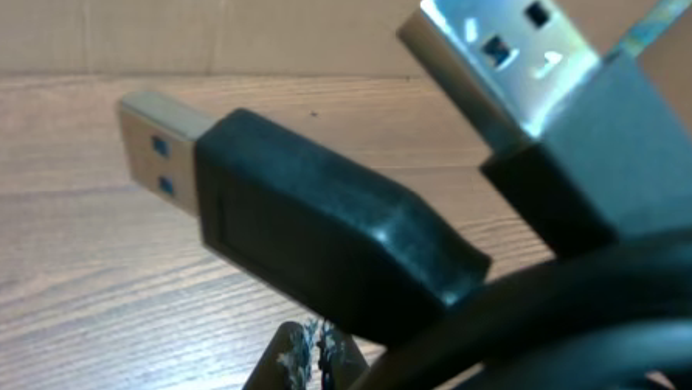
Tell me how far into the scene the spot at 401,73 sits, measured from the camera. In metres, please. approximately 0.766 metres
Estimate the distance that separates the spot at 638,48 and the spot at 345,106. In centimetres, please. approximately 57.7 centimetres
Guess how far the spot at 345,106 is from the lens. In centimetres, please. approximately 69.7 centimetres
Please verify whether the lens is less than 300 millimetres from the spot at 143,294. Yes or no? no
